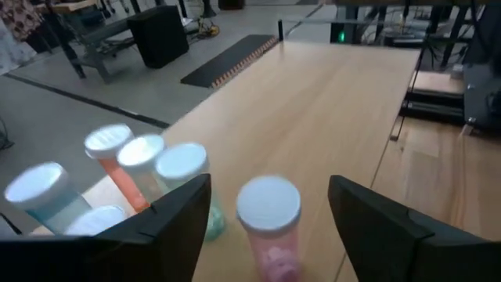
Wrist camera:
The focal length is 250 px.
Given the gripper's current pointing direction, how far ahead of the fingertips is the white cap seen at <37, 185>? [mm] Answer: 16 millimeters along the approach axis.
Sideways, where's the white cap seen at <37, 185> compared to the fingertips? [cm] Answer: For the white cap seen at <37, 185>: 12.0 centimeters to the left.
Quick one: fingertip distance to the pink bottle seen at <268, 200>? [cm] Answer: The fingertips are 1.1 centimeters from the pink bottle seen at <268, 200>.
